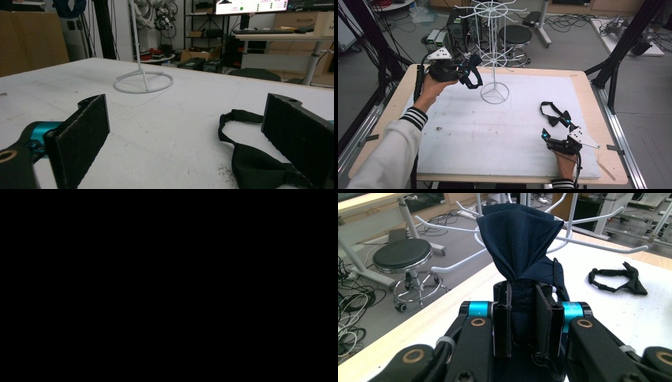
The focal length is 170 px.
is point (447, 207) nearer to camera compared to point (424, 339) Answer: no
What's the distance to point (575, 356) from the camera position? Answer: Maybe 6.8 centimeters.
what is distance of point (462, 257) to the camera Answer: Close to 172.9 centimeters.
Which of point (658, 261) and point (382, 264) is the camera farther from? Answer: Point (382, 264) lies farther out.
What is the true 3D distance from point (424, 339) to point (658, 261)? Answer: ~66.0 centimeters
